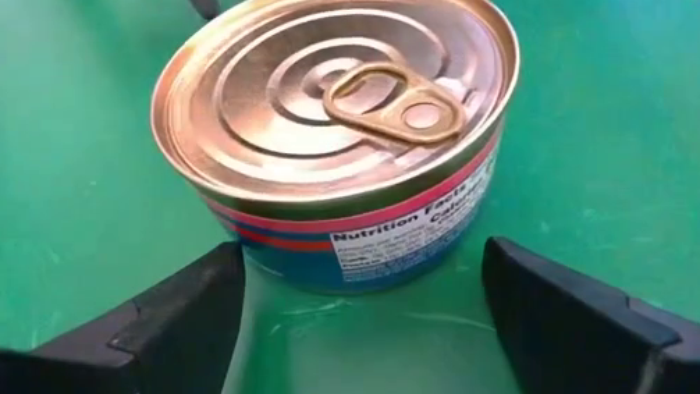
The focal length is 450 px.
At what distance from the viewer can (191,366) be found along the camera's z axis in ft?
0.241

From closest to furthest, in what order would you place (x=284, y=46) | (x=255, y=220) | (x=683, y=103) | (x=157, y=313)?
(x=157, y=313)
(x=255, y=220)
(x=284, y=46)
(x=683, y=103)

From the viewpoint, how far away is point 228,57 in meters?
0.109

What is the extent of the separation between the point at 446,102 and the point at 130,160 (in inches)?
4.78

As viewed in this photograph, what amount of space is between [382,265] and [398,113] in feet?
0.110

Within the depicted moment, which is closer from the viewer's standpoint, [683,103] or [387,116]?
[387,116]

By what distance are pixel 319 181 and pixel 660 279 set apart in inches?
3.27

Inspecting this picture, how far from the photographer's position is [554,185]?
0.127 m

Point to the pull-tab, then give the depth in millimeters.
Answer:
(400,100), 91 millimeters

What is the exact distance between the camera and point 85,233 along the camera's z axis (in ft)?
0.461

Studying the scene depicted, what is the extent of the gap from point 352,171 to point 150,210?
0.289 feet

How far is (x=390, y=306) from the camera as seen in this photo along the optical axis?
112 mm

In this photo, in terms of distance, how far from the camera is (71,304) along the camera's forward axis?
4.90 inches

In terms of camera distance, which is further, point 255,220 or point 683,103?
point 683,103

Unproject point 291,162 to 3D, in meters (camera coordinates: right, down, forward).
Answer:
(-0.012, -0.007, 0.087)

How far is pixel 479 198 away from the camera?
108 millimetres

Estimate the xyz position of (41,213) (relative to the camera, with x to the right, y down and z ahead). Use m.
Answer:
(-0.107, 0.006, 0.149)

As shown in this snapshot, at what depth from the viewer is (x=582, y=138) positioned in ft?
0.446
